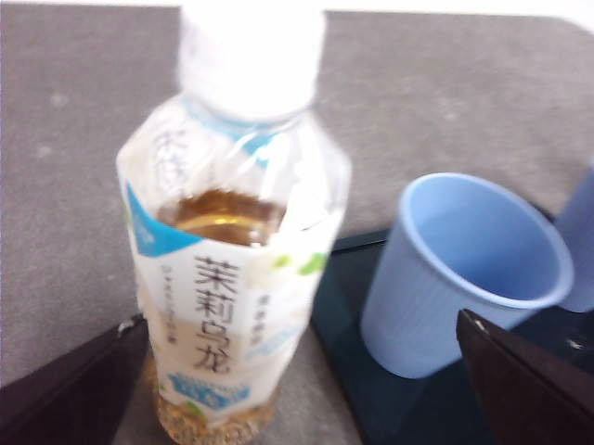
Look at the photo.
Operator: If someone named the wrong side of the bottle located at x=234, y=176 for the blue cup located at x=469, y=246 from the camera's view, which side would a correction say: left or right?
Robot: right
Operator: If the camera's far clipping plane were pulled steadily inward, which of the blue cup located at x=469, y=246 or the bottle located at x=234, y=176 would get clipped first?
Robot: the blue cup
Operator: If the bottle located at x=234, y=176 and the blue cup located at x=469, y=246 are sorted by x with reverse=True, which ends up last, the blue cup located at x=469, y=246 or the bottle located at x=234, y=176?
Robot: the bottle
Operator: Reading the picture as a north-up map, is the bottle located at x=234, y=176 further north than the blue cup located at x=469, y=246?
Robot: yes
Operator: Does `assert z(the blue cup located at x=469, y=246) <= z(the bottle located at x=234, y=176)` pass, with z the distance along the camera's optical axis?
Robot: no
